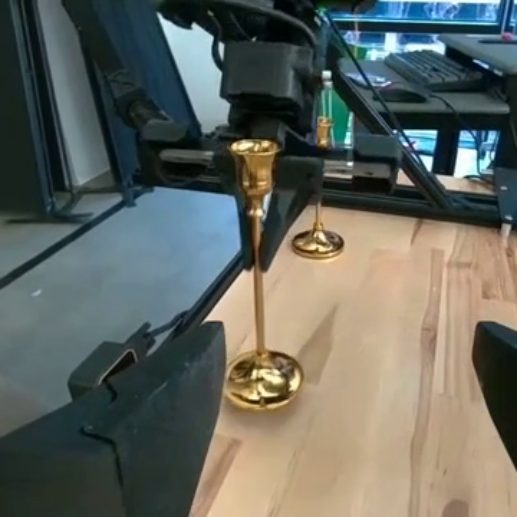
**Question:** In the camera on the hand, the brass candlestick @ 266,372 is how much up or down from the gripper center line?
**Answer:** Down 0.165 m

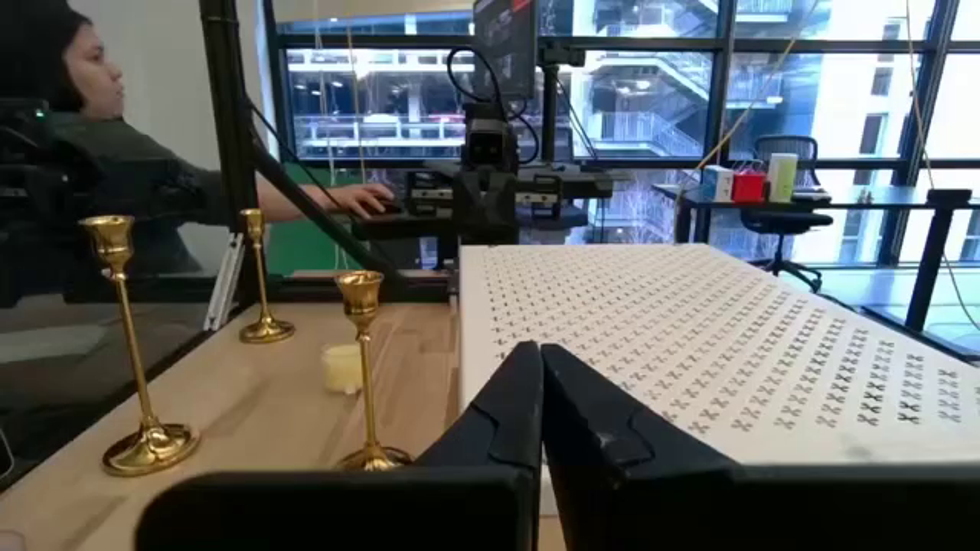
**Question:** In the camera on the hand, the brass candlestick @ 158,446 is how much up or down from the gripper center line?
**Answer:** Down 0.211 m

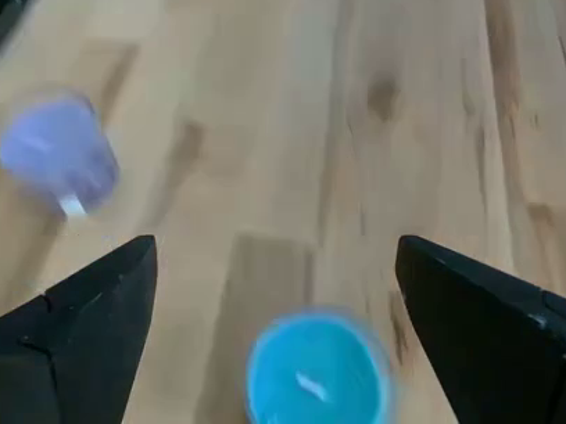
**Question:** In the camera on the hand, the blue candle jar is how much up or down from the gripper center line?
**Answer:** Down 0.066 m

